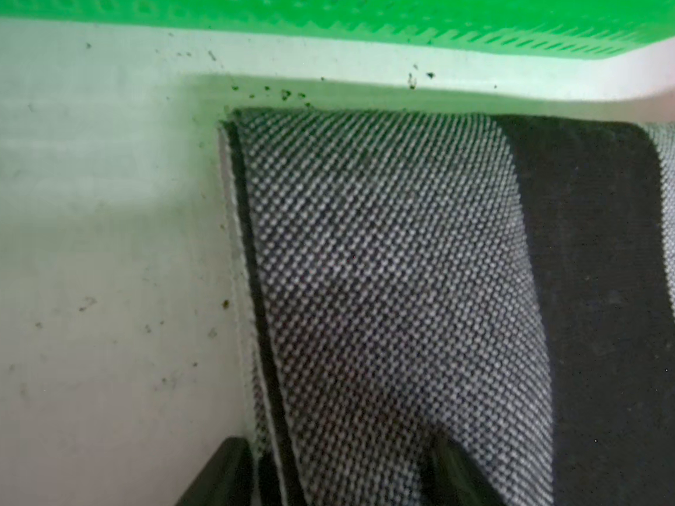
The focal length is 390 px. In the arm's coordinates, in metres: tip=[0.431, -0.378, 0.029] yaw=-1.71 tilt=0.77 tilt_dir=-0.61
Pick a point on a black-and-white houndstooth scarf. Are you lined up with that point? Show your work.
Black-and-white houndstooth scarf: at (614, 299)
Where the gripper would land if it went straight down: (338, 462)
Error right in the picture ≈ 0.089 m
Error up in the picture ≈ 0.038 m
Picture right, in the arm's axes = (cos(yaw), sin(yaw)) = (cos(-1.71), sin(-1.71)) = (-0.139, -0.990)
Picture up, in the arm's axes = (-sin(yaw), cos(yaw)) = (0.990, -0.139)
Move = error right × picture right + error up × picture up = 0.089 × (-0.139, -0.990) + 0.038 × (0.990, -0.139) = (0.025, -0.093) m
Goal = tip + move = (0.431, -0.378) + (0.025, -0.093) = (0.456, -0.471) m
Length of the move = √(0.025² + (-0.093)²) = 0.096 m
Lined up (within 0.02 m)? 0.096 ≥ 0.02, so no
